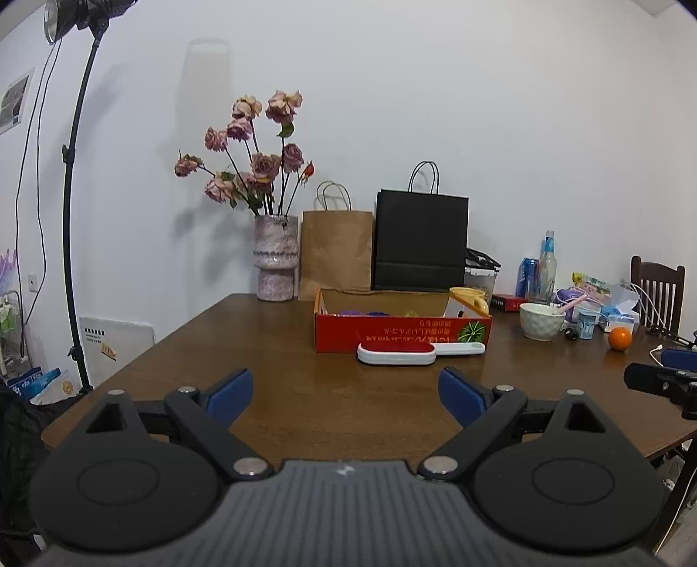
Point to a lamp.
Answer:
(82, 11)

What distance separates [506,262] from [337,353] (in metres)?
0.726

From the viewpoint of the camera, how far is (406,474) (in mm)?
57

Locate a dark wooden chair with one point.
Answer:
(657,287)

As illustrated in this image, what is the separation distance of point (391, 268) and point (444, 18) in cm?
93.9

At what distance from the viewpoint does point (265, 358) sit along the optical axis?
52.6cm

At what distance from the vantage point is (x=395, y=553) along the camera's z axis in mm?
37

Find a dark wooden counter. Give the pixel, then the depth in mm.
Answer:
(304, 392), 424 mm

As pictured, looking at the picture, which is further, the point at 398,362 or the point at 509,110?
the point at 509,110

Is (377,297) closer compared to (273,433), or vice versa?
(273,433)

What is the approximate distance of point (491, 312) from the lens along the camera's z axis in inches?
35.43

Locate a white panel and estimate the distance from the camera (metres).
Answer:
[116,344], 1.063 metres

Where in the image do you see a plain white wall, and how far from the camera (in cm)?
(479, 109), 89.3 cm

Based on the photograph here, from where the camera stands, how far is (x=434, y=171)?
0.940 metres

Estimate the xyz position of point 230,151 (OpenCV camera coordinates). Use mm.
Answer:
(-371, -444, 922)

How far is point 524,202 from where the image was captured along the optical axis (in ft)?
3.118

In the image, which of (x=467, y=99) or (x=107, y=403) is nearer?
(x=107, y=403)

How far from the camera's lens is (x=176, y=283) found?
1.023 metres

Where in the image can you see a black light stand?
(67, 209)

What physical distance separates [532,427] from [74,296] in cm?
155.9

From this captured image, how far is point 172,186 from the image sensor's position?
956 mm

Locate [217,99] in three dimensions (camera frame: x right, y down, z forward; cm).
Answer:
(-43.7, -64.2, 89.6)

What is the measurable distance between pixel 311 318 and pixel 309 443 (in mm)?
466
